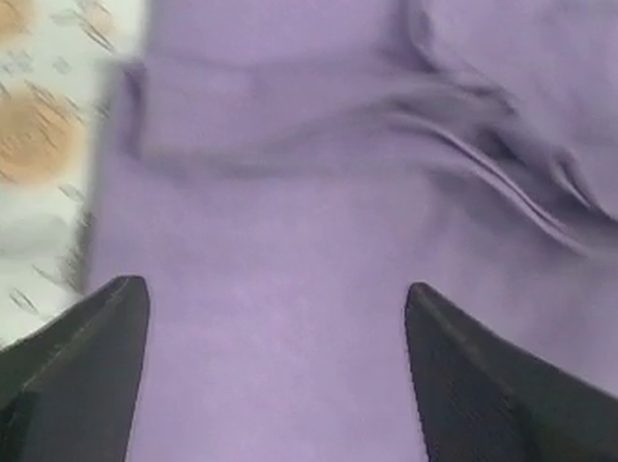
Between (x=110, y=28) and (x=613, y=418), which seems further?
(x=110, y=28)

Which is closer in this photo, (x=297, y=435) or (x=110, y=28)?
(x=110, y=28)

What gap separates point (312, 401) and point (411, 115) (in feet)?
0.37

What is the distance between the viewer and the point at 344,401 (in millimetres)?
284

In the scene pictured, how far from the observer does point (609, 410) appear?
0.08 metres

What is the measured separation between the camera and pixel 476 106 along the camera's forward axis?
0.847 feet

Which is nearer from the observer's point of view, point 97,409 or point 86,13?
point 97,409

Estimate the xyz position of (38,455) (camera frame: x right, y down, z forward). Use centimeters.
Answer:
(-3.2, 2.6, 8.4)

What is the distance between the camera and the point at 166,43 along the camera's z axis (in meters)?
0.23

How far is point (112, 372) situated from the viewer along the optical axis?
0.12 metres

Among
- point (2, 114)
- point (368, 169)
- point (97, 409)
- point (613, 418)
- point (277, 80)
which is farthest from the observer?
point (368, 169)

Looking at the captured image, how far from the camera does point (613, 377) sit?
35.0 centimetres

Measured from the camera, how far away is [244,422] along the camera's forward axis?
0.27 meters

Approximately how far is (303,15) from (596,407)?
0.20 m

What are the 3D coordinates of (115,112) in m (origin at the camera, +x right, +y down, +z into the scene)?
(-0.062, -0.038, 0.229)

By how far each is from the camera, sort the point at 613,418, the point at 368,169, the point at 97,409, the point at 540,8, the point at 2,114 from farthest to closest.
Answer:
the point at 540,8 → the point at 368,169 → the point at 2,114 → the point at 97,409 → the point at 613,418

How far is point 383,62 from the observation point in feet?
0.87

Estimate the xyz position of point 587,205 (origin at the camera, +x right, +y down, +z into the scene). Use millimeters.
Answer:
(101, -10, 269)

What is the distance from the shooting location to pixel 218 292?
0.25 meters

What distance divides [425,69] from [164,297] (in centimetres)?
12.5

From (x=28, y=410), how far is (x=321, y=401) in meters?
0.21

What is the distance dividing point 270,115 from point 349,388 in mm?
113

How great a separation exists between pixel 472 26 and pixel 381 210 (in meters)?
0.08
